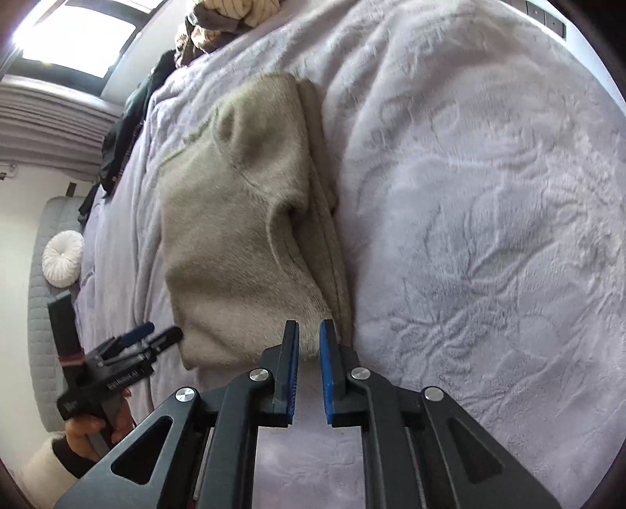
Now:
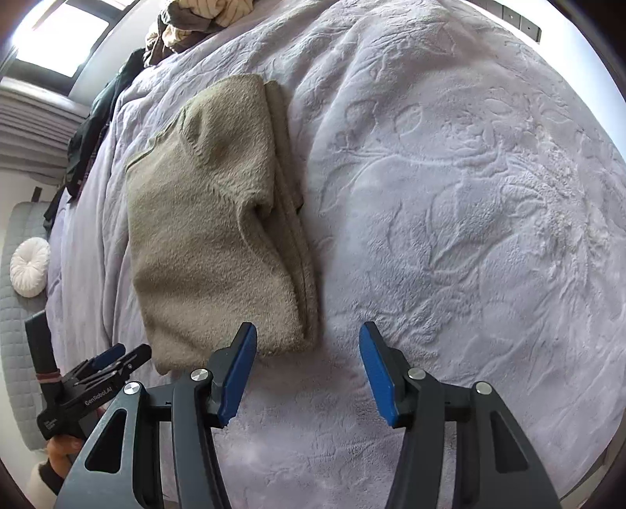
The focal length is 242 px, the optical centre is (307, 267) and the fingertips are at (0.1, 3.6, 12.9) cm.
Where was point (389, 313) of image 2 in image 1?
[423, 322]
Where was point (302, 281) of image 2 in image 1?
[333, 286]
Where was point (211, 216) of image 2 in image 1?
[244, 216]
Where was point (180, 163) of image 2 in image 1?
[213, 161]
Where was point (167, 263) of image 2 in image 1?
[199, 262]
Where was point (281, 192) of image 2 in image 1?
[316, 192]
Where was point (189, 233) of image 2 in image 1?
[221, 232]
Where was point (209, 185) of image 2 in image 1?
[242, 184]
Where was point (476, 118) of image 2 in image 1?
[514, 116]
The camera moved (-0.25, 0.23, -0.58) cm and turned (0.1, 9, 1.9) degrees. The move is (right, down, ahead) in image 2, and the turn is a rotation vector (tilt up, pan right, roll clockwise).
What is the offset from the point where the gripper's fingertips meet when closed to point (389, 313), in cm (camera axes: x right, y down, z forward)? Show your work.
Match in image 1: (423, 322)
Lens distortion: too large to triangulate
Depth by eye ≈ 14.1 cm
Right of the camera ≈ 5.0 cm
Down from the camera ≈ 2.8 cm
Offset = (right, down, depth) − fingertips = (5.0, 2.8, 14.1) − (0.1, 3.6, 12.9) = (4.9, -0.8, 1.2) cm
Would the fingertips close on that exact spot? maybe
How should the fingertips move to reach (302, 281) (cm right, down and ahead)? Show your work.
Match in image 1: (333, 286)
Lens distortion: small
Without the rotation = (333, 286) rotated by (-0.1, -9, -1.9) degrees = (296, 286)
Shift in x = 296 − 302 = -6 px, too small to triangulate
Depth by eye ≈ 16.9 cm
Right of the camera = (x − centre x) × depth ÷ focal length = (302 − 307) × 16.9 ÷ 242 = -0.3 cm
Down from the camera = (y − centre y) × depth ÷ focal length = (281 − 267) × 16.9 ÷ 242 = 1.0 cm
Offset = (right, down, depth) − fingertips = (-0.3, 1.0, 16.9) − (0.1, 3.6, 12.9) = (-0.4, -2.6, 4.0) cm
Would the fingertips close on that exact spot? no
